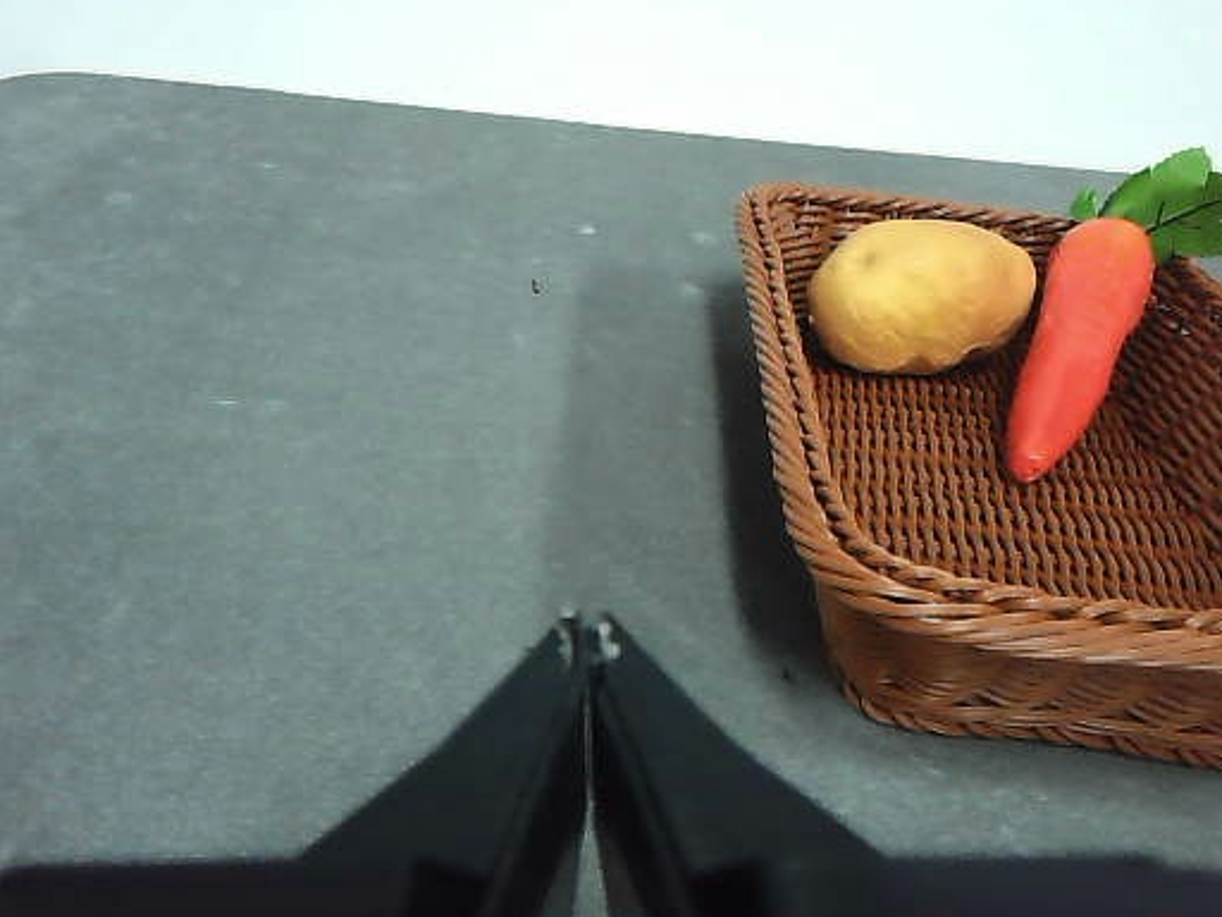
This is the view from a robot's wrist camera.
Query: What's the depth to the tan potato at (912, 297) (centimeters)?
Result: 41 centimeters.
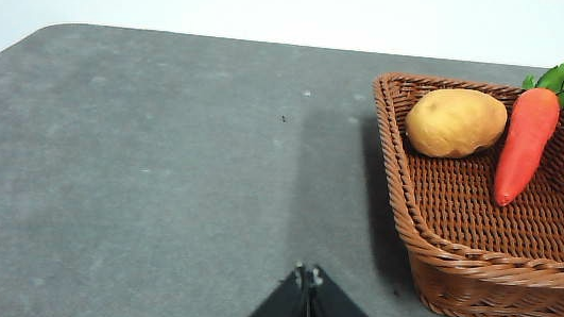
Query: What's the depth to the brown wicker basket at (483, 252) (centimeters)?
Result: 24 centimeters.
